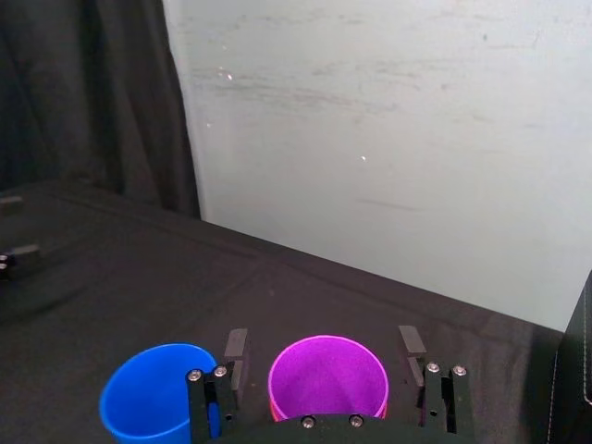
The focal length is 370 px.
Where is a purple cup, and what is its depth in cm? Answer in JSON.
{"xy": [321, 375], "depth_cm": 23.8}
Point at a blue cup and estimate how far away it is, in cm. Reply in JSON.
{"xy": [144, 401], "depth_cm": 23.2}
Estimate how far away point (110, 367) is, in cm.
32.2
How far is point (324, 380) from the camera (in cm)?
23.9
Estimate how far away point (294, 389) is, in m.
0.232
